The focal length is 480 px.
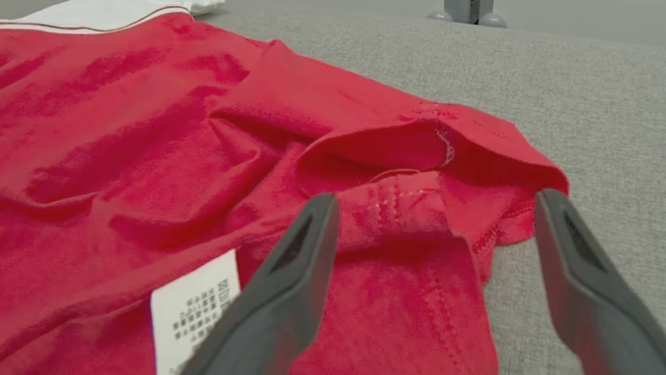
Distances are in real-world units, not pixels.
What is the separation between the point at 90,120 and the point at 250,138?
96 mm

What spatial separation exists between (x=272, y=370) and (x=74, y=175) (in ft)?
0.64

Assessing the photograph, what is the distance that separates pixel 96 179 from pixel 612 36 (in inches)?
23.28

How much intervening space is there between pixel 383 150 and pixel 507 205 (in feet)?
0.18

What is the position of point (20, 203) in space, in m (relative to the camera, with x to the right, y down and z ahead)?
(-0.127, 0.006, 0.226)

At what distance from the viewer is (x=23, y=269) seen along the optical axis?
21.1 centimetres

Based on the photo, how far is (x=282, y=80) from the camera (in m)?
0.24

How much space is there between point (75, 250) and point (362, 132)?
4.82 inches

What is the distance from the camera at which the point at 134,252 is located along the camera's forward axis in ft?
0.67

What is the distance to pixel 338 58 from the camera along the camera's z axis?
1.011 ft

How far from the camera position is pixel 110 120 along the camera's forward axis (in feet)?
0.88

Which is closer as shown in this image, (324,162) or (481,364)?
(481,364)

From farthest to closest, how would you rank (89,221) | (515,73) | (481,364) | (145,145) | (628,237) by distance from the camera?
(515,73) → (145,145) → (89,221) → (628,237) → (481,364)

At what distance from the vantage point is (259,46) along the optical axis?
0.30m

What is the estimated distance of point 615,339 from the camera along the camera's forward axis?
6.7 centimetres

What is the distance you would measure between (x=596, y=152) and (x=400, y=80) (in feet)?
0.39

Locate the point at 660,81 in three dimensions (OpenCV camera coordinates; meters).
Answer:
(0.202, -0.066, 0.267)

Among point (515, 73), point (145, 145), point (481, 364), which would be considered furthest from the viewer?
point (515, 73)

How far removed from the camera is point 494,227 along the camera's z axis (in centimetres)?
18.6

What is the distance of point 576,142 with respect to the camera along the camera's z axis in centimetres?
22.6

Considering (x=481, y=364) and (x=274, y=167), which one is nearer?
(x=481, y=364)

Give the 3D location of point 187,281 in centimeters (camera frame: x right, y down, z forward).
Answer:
(-3.9, 2.6, 14.6)

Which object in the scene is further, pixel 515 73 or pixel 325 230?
pixel 515 73
